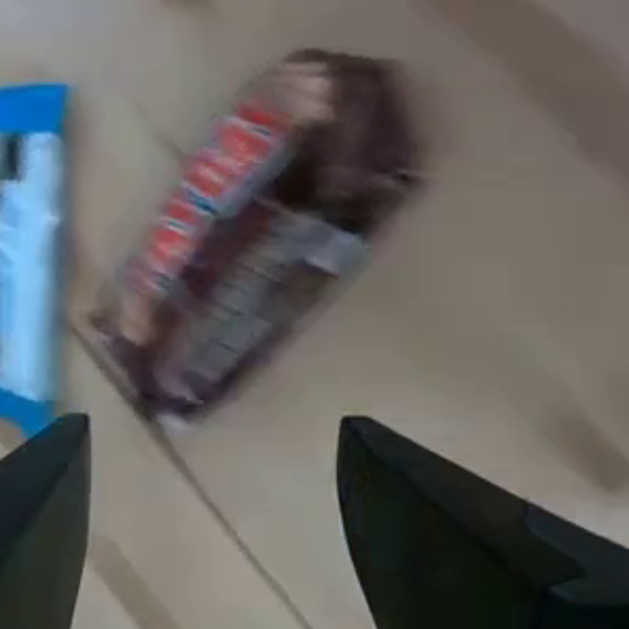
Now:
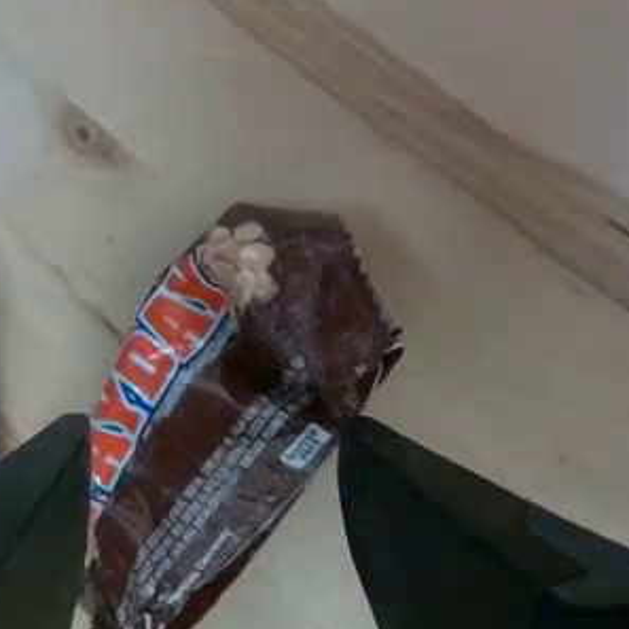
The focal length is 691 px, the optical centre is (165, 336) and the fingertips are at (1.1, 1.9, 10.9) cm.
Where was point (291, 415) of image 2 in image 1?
[329, 225]
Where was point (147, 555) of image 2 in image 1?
[191, 332]
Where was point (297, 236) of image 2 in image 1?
[358, 75]
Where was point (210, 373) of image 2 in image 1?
[266, 188]
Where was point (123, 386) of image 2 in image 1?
[191, 193]
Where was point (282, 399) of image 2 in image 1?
[323, 210]
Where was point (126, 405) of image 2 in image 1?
[192, 208]
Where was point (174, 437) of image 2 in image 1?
[230, 237]
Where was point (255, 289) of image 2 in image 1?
[313, 118]
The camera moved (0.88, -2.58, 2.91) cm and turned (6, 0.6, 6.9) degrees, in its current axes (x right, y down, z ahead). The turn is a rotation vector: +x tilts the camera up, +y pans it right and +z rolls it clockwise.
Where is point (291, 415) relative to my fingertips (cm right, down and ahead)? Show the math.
Same point in image 1: (329, 225)
Lens distortion: small
Without the rotation = (329, 225) rotated by (-6, -0.6, -6.9) degrees = (309, 280)
Disparity in y = 280 - 415 = -135 px
Pixels from centre = 280 - 336 = -56 px
Depth = (focal length · move down - pixels from centre · move ahead) / disparity = (691 · (-2.58) - (-56) · 2.91) / (-135) = (-1782.78 - (-162.96)) / (-135) = -1619.82 / (-135) = 12.0 cm
Right of the camera = (x - centre x) · depth / focal length = (291 - 165) · 12.0 / 691 = 2.2 cm
Down from the camera = (y - centre y) · depth / focal length = (415 - 336) · 12.0 / 691 = 1.4 cm
Offset = (right, down, depth) - fingertips = (2.2, 1.4, 12.0) - (1.1, 1.9, 10.9) = (1.1, -0.5, 1.1) cm
Between the fingers? maybe
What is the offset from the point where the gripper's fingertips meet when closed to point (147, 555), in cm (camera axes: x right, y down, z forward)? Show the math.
Same point in image 1: (191, 332)
Lens distortion: small
Without the rotation = (191, 332) rotated by (-6, -0.6, -6.9) degrees = (188, 402)
Disparity in y = 402 - 555 = -153 px
Pixels from centre = 402 - 336 = 66 px
Depth = (focal length · move down - pixels from centre · move ahead) / disparity = (691 · (-2.58) - 66 · 2.91) / (-153) = (-1782.78 - 192.06) / (-153) = -1974.84 / (-153) = 12.9 cm
Right of the camera = (x - centre x) · depth / focal length = (147 - 165) · 12.9 / 691 = -0.3 cm
Down from the camera = (y - centre y) · depth / focal length = (555 - 336) · 12.9 / 691 = 4.1 cm
Offset = (right, down, depth) - fingertips = (-0.3, 4.1, 12.9) - (1.1, 1.9, 10.9) = (-1.4, 2.2, 2.0) cm
Between the fingers? no
